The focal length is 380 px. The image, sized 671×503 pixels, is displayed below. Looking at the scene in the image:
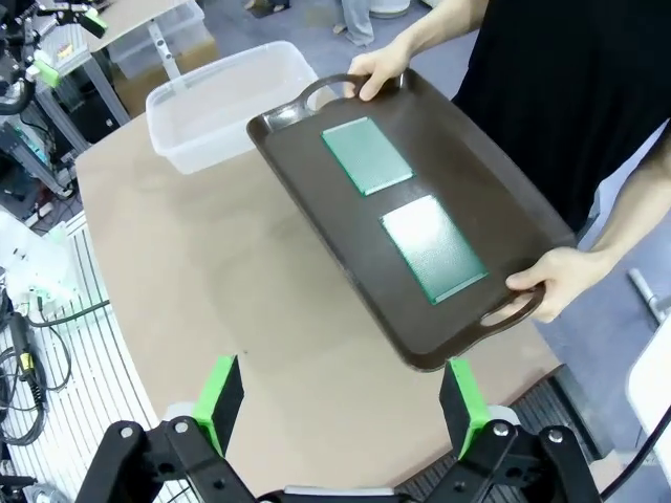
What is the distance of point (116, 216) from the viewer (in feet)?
2.170

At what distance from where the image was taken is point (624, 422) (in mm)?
1239

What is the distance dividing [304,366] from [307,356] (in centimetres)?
1.5

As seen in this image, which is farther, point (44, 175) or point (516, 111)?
point (44, 175)

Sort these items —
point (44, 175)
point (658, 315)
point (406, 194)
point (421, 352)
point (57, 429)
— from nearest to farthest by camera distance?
point (421, 352), point (406, 194), point (57, 429), point (658, 315), point (44, 175)

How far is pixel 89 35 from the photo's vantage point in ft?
3.931

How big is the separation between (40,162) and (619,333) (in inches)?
117.48

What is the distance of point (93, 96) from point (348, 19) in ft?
5.302

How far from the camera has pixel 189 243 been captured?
0.633m

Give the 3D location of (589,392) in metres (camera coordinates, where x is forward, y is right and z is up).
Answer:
(1.314, 1.113, -0.566)

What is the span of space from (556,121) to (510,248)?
201mm

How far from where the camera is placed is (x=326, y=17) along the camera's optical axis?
2.253m

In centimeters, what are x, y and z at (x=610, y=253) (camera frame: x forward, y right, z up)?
(36.8, 33.1, 1.3)

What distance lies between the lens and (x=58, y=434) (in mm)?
618

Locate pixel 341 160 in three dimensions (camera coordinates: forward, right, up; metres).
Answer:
(0.477, 0.007, 0.134)

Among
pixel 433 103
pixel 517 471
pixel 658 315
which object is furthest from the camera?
pixel 658 315

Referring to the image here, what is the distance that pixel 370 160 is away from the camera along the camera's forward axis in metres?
0.478

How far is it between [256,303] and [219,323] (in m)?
0.068

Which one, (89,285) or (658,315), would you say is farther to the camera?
(658,315)

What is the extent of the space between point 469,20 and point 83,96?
2235mm

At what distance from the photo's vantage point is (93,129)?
1.637 meters

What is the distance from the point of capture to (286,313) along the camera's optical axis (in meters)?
0.582

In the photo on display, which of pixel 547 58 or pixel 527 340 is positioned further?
pixel 527 340
